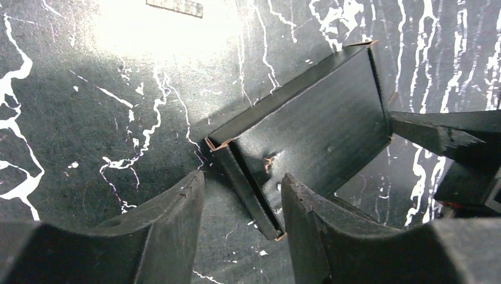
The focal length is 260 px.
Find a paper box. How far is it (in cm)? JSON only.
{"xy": [313, 127], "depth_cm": 16.4}
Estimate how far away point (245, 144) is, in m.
0.14
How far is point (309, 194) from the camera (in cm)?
10.3
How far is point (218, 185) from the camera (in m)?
0.17
